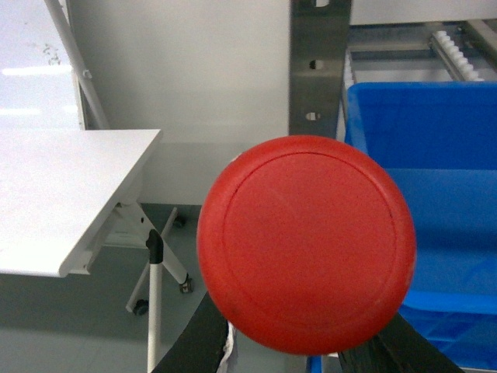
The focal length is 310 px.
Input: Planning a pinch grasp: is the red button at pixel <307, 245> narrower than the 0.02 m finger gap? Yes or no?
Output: No.
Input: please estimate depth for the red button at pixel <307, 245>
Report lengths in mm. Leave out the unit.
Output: 61
